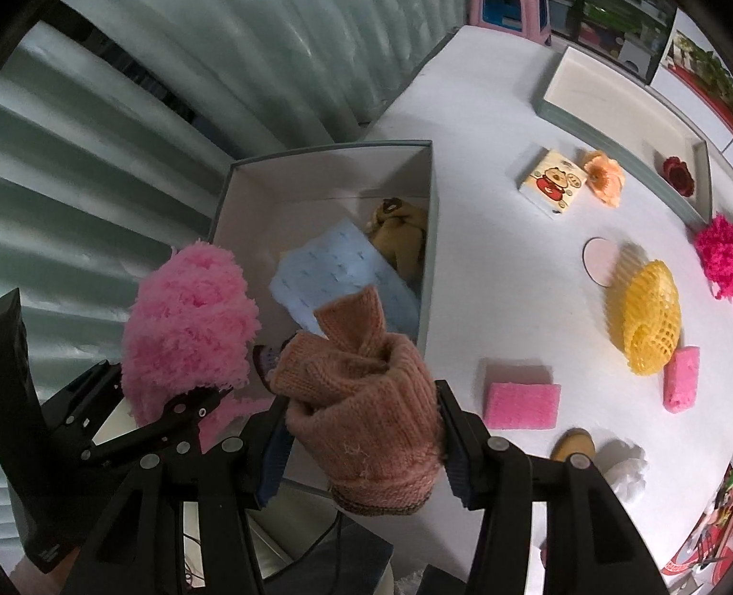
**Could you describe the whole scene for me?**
Black gripper jaws hold a bunched-up knitted item in front of an open box that has some cloth inside. To the right is a white tabletop scattered with small things, including pink blocks, artificial flowers and a shallow tray. Pale greenish-grey curtain-like folds fill the left side, with a fluffy pink item in front of them.

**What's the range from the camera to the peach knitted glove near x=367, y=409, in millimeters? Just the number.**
78

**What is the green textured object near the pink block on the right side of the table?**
It's yellow, not green, with a bumpy, mesh-like surface.

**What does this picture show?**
It shows a robotic gripper holding a knitted item near an open box on a white table with various small objects.

